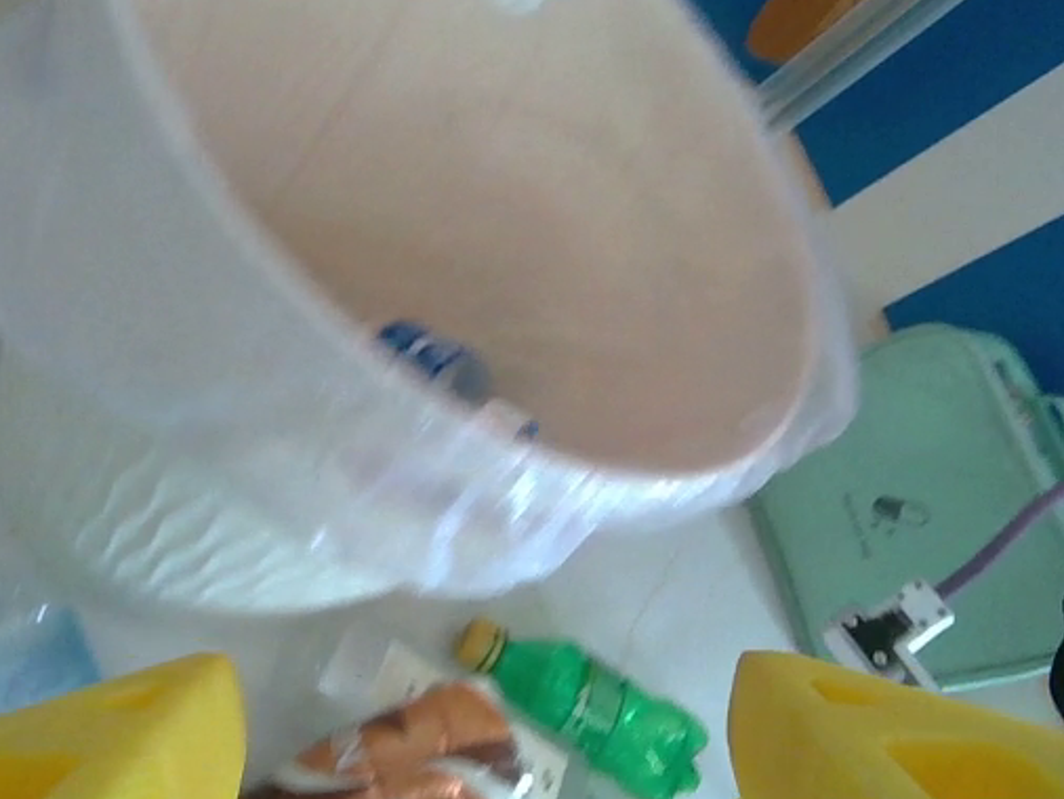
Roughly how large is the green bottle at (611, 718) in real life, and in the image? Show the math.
True size ≈ 16.3 cm
Endpoints: (478, 621), (697, 781)
Apparent size = √((697 − 478)² + (781 − 621)²) = 271 px
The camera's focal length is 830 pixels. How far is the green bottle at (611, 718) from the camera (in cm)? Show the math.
Depth = focal length × true size / apparent size = 830 × 16.3 / 271 = 49.9 cm
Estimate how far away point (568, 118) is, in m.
0.384
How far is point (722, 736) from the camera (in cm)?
60.0
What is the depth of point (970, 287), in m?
0.716
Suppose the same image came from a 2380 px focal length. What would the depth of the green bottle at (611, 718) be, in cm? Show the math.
Depth = focal length × true size / apparent size = 2380 × 16.3 / 271 = 143.2 cm
